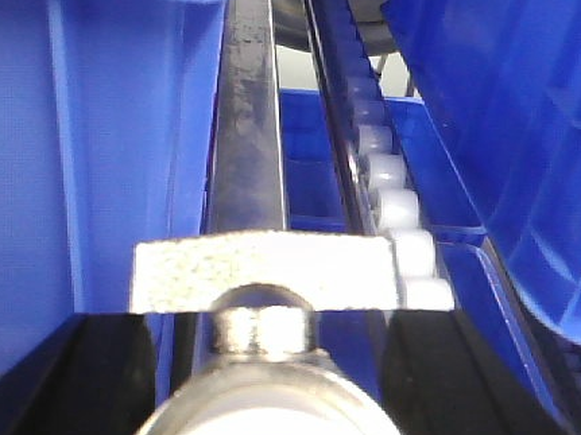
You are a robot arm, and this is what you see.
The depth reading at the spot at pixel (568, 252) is 11 in.
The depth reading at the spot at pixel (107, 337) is 4 in.
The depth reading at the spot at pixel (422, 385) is 4 in.
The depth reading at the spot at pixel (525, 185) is 12 in.
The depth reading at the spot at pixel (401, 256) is 14 in.
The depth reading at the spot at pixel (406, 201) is 14 in.
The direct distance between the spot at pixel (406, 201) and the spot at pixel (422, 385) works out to 11 in.
